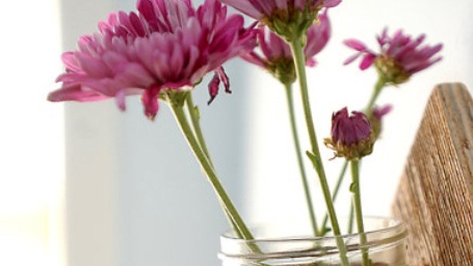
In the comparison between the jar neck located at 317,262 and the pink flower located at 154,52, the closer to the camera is the pink flower.
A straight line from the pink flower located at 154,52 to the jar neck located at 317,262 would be 12.9cm long.
